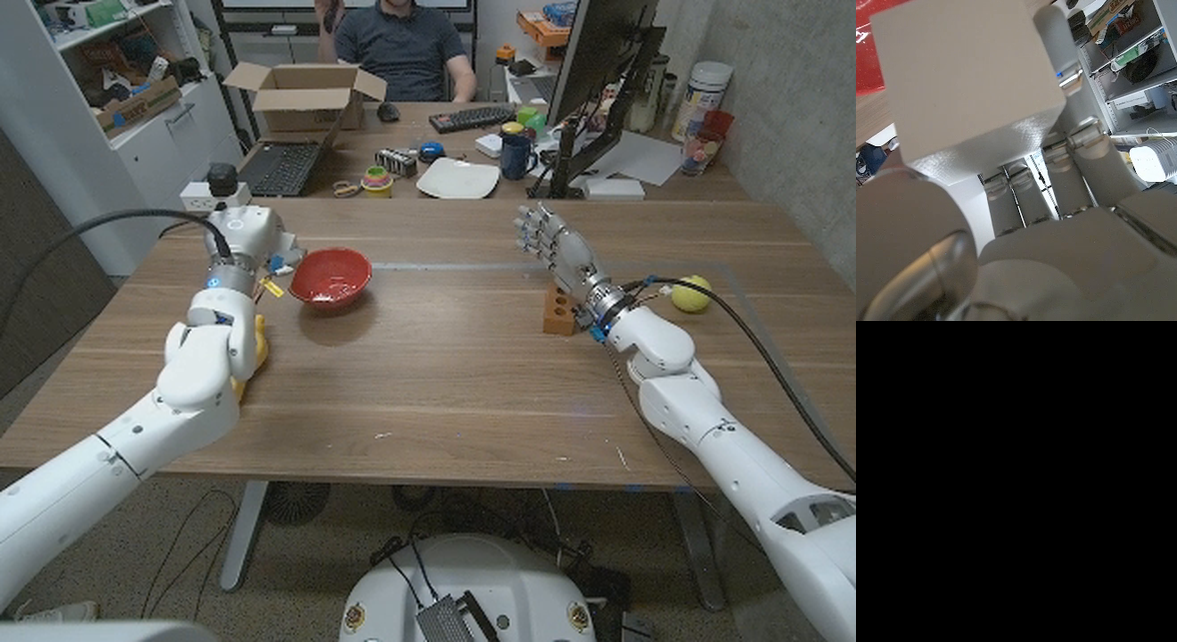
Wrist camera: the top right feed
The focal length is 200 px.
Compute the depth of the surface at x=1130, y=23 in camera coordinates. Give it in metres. approx. 1.84m
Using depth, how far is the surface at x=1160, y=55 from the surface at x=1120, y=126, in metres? approx. 0.61m
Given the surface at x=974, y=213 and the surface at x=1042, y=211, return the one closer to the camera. the surface at x=1042, y=211
